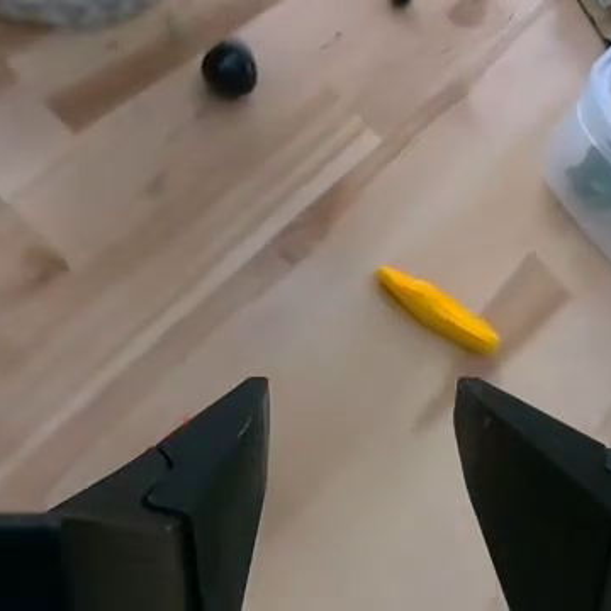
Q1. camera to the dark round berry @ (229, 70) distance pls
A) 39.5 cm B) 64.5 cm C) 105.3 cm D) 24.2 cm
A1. D

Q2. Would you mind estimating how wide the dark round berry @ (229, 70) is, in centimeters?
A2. 2.3 cm.

